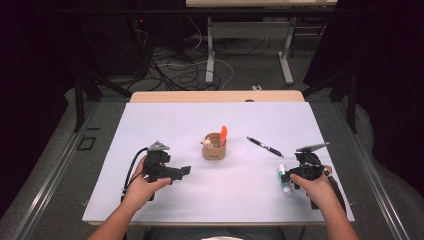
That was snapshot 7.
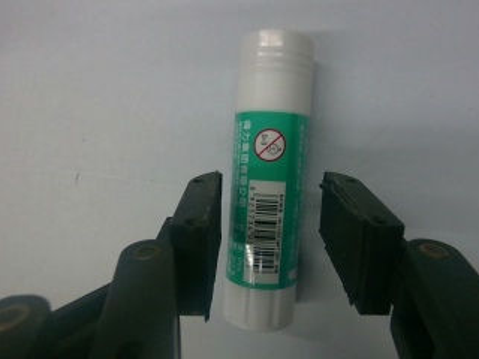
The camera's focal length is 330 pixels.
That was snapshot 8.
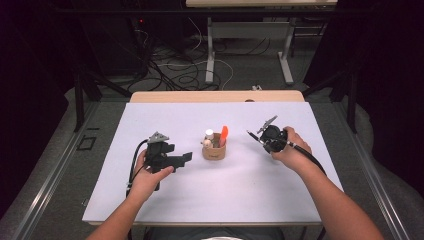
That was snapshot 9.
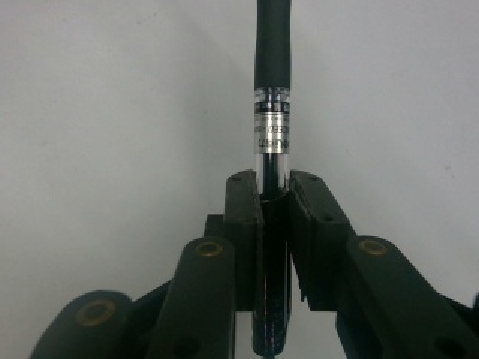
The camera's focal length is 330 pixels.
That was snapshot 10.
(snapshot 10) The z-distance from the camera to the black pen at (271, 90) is 3.2 inches.
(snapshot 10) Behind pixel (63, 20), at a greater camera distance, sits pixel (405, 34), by 1.4 inches.
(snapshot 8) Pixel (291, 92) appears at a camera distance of 4.0 inches.
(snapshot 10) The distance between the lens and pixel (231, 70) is 5.7 inches.
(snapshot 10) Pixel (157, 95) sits 5.4 inches from the camera.
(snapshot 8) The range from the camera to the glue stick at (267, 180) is 4.1 inches.
